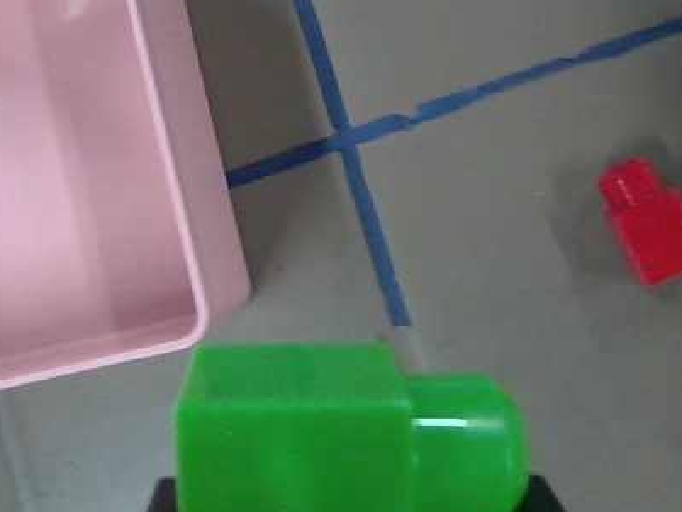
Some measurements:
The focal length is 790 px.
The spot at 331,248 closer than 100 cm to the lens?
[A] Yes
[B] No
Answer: [A] Yes
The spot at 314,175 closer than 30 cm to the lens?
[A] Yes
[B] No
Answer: [B] No
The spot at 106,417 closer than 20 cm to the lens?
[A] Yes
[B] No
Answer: [B] No
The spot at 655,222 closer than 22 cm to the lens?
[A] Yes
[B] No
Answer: [B] No
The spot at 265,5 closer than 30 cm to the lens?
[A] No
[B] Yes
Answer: [A] No
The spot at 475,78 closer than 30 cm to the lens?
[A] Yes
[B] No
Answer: [B] No
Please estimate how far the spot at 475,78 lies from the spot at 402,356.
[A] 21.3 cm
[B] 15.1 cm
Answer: [B] 15.1 cm
